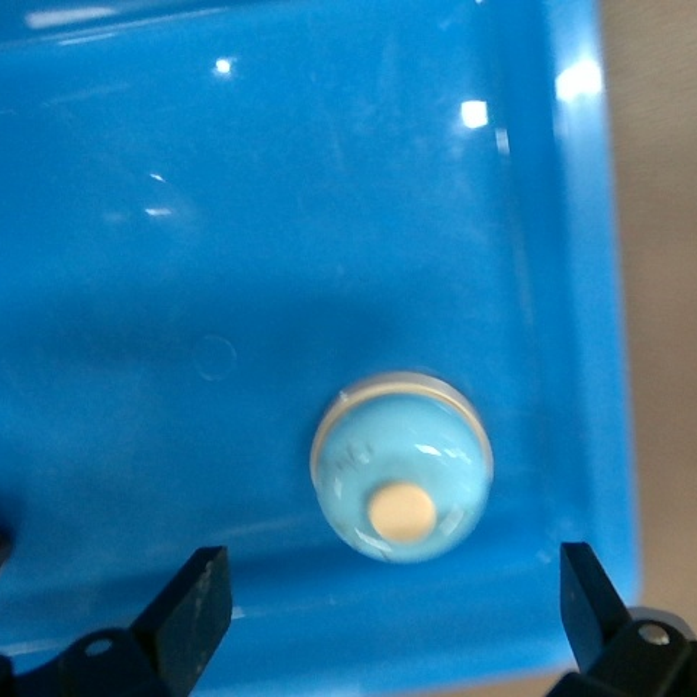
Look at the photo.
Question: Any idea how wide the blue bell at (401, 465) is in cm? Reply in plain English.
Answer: Just about 6.2cm.

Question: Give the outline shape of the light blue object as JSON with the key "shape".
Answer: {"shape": "round"}

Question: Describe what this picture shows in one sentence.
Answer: A round, light blue object with a beige knob and a tan rim sits in a shiny blue tray on a brownish surface, with black gripper fingers at the lower edges of the view.

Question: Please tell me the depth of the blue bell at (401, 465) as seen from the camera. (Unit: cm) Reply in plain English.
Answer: Its depth is about 17.9cm.

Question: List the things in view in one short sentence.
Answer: There is a blue tray, a round light blue object with a beige knob, a brownish surface and black gripper fingers.

